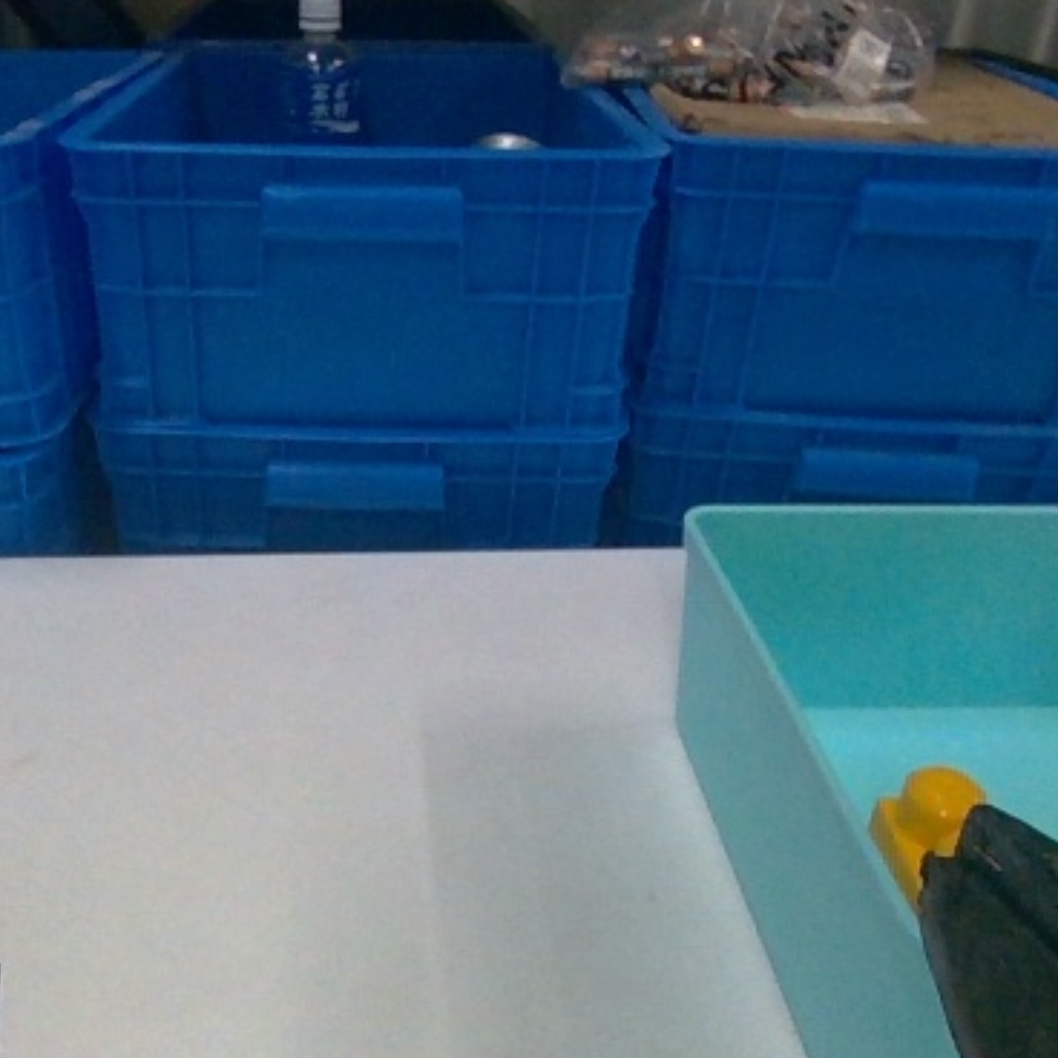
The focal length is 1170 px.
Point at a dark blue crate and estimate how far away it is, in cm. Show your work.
Pixel: (191, 487)
Opposite edges: (112, 485), (601, 491)
Size in pixels = √((601 − 112)² + (491 − 485)²) = 489 px
True size ≈ 28.8 cm
Depth = focal length × true size / size in pixels = 1170 × 28.8 / 489 = 68.9 cm
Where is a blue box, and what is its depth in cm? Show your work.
Pixel: (409, 280)
Opposite edges: (90, 238), (636, 238)
Size in pixels = 636 − 90 = 546 px
True size ≈ 28.8 cm
Depth = focal length × true size / size in pixels = 1170 × 28.8 / 546 = 61.7 cm
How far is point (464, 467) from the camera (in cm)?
67.6
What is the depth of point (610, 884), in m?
0.430
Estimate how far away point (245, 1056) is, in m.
0.366
